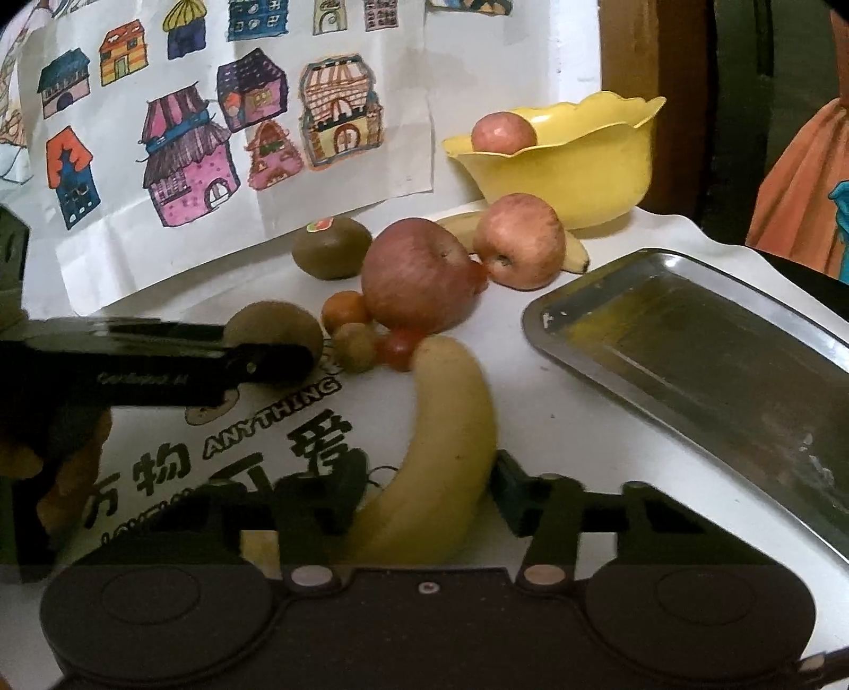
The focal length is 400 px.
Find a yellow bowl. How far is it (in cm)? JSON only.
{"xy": [588, 166], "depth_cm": 25.5}
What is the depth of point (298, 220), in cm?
32.1
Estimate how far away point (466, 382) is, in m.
0.158
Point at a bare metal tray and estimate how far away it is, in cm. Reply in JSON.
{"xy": [717, 360], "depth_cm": 20.0}
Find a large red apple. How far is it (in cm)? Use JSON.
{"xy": [419, 278], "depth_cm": 20.9}
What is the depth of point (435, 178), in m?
0.391
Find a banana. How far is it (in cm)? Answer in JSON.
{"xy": [417, 523], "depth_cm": 10.9}
